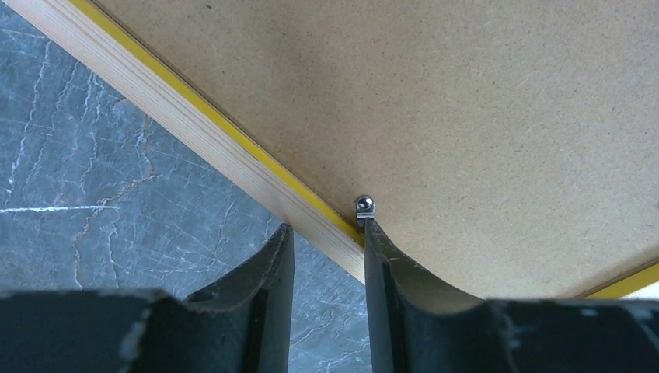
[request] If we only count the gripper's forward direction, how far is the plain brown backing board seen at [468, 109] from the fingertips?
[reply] It's 2.5 centimeters.
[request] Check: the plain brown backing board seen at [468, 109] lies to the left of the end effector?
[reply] no
